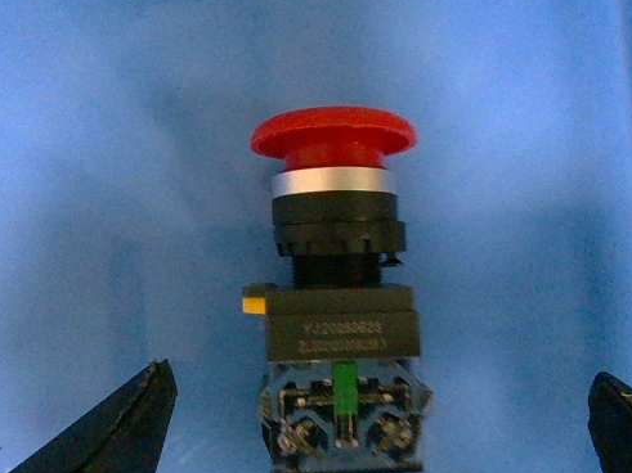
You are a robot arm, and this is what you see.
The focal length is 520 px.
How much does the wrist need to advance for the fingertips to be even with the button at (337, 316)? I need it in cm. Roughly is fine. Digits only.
1
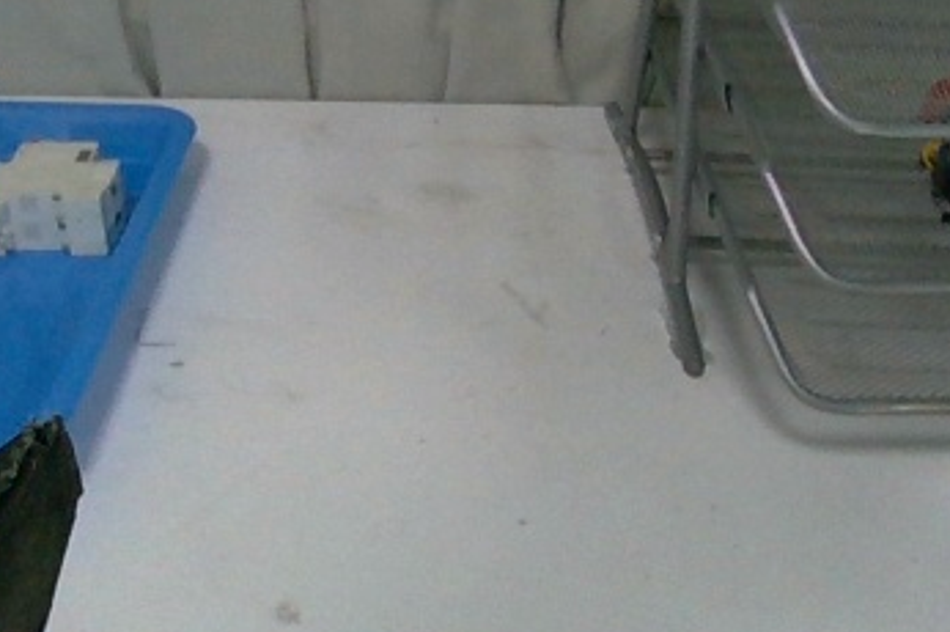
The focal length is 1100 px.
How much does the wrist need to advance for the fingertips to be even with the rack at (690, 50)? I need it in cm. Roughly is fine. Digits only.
38
